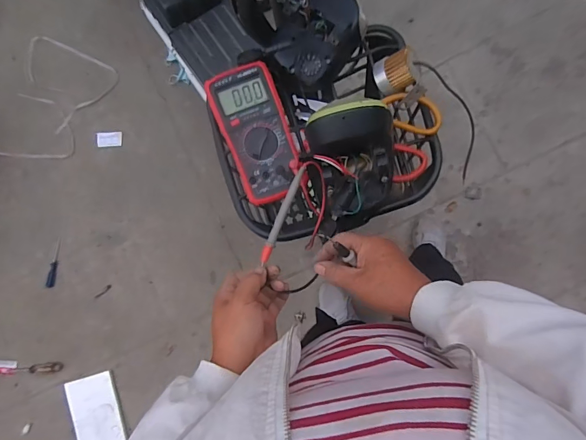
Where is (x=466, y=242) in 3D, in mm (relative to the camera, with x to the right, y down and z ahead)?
(546, 71, 1273)

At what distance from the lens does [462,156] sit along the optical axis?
4.266 ft

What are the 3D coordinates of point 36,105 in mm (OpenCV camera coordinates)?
(-952, -423, 1502)

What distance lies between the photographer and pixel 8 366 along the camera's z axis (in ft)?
4.798

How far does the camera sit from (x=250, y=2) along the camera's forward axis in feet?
1.715

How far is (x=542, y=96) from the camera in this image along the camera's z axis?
1252 mm

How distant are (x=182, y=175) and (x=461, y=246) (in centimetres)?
96.6

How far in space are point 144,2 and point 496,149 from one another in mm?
1151

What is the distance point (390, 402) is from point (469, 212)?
1177mm

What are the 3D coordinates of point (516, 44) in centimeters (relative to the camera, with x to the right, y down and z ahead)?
(74.1, -58.2, 134.2)

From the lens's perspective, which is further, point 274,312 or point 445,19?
point 445,19

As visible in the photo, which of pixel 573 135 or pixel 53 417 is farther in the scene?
pixel 53 417

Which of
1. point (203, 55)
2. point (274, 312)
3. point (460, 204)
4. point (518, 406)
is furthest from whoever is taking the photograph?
point (460, 204)

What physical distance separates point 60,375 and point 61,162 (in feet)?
2.495

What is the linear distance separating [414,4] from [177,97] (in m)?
0.882

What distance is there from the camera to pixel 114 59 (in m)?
1.503

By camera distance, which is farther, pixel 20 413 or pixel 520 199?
pixel 20 413

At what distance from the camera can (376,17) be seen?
1.378 metres

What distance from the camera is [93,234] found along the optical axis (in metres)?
1.506

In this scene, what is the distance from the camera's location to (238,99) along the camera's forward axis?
55.6 cm

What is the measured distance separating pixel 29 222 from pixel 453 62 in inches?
59.85

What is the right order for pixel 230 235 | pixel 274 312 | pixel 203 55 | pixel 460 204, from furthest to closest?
pixel 230 235
pixel 460 204
pixel 203 55
pixel 274 312

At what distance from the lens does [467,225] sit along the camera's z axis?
4.212 ft
